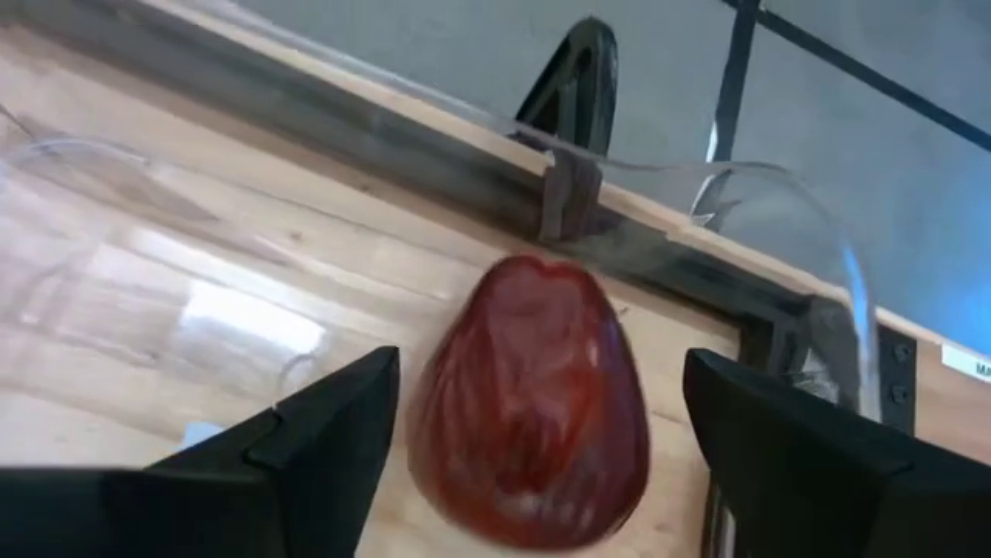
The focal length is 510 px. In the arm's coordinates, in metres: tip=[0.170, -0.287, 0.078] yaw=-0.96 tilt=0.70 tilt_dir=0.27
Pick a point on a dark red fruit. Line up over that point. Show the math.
Dark red fruit: at (534, 406)
Going straight down, the gripper lands at: (504, 381)
Gap right in the image ≈ 0.008 m
Gap up in the image ≈ -0.007 m
Image right, in the arm's axes = (cos(yaw), sin(yaw)) = (cos(-0.96), sin(-0.96)) = (0.574, -0.819)
Image up, in the arm's axes = (-sin(yaw), cos(yaw)) = (0.819, 0.574)
Move = gap right × image right + gap up × image up = 0.008 × (0.574, -0.819) + (-0.007) × (0.819, 0.574) = (-0.001, -0.011) m
Target = tip + move = (0.170, -0.287) + (-0.001, -0.011) = (0.169, -0.298) m
Length of the move = √((-0.001)² + (-0.011)²) = 0.011 m
Lined up already (within 0.02 m)? 0.011 < 0.02, so yes
